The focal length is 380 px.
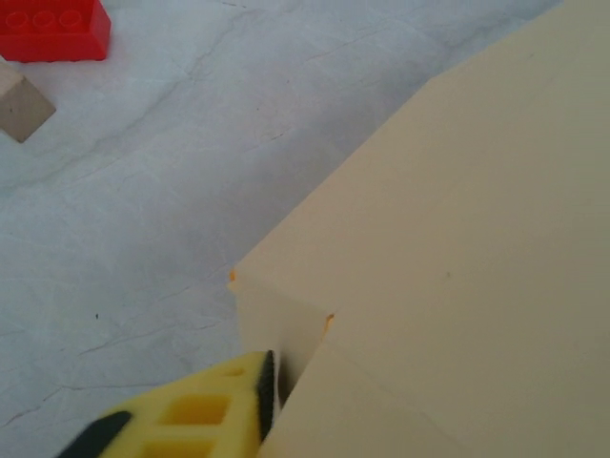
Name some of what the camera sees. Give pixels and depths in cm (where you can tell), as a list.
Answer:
- red block (47, 28): 22.6 cm
- box (458, 239)
- cube (21, 107): 21.1 cm

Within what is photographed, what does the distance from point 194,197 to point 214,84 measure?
0.079 meters

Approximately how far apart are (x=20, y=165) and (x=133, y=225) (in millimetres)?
82

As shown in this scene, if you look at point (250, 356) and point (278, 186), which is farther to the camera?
point (278, 186)

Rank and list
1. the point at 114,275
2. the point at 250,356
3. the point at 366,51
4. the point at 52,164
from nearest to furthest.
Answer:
the point at 250,356 → the point at 114,275 → the point at 52,164 → the point at 366,51

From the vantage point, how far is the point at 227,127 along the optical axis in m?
0.229

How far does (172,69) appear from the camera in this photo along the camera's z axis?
0.243 metres

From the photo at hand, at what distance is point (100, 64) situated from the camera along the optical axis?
0.244 meters

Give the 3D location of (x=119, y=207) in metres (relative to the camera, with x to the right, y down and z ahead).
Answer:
(-0.102, -0.013, 0.211)

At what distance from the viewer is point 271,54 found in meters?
0.248

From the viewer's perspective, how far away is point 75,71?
0.242m

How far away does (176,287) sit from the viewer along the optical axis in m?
0.196

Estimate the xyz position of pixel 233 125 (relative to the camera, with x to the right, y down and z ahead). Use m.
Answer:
(-0.041, -0.064, 0.229)

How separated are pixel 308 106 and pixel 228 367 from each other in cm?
18.9

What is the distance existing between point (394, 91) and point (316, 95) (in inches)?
1.96

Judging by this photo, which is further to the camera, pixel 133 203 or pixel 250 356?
pixel 133 203

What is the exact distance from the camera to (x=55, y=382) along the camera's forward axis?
18.0cm

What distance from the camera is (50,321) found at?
19.0 cm
